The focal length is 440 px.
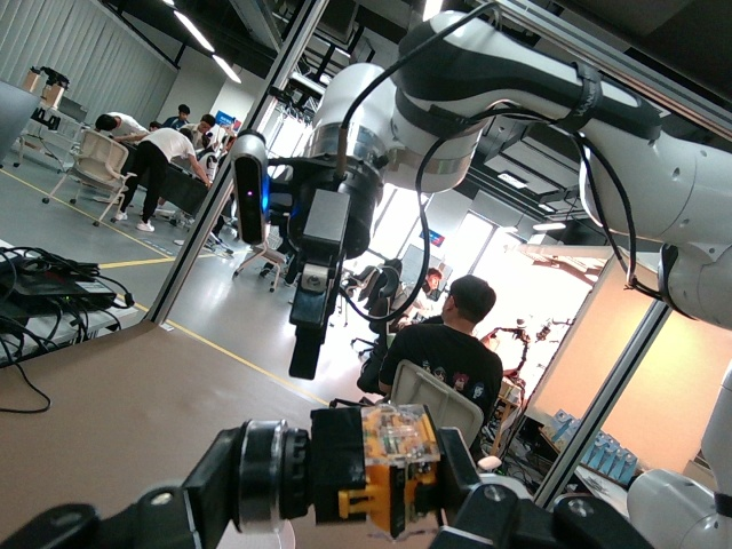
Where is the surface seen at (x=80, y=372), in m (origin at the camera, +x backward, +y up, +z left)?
(-0.834, -0.176, 0.548)

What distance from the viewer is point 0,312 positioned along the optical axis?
0.80m

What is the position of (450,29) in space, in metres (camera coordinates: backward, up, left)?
(-0.352, 0.200, -0.064)

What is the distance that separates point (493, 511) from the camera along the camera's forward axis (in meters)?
0.10

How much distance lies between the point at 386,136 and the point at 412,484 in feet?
1.24

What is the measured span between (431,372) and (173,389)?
1.24 metres

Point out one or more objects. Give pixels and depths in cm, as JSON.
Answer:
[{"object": "switch", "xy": [384, 468], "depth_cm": 12.8}]

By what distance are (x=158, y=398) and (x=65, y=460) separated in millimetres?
257

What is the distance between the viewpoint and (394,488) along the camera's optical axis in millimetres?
130

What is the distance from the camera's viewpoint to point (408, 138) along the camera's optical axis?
17.09 inches

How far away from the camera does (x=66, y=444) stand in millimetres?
655

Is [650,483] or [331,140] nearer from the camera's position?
[331,140]

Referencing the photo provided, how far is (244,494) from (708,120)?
1413 millimetres

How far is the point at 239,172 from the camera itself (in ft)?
1.21

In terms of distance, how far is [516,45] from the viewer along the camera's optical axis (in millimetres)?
360

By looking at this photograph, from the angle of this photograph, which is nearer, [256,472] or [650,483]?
[256,472]

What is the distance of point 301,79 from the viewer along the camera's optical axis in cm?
105.0

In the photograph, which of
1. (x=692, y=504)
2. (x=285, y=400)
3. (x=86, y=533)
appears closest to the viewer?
(x=86, y=533)
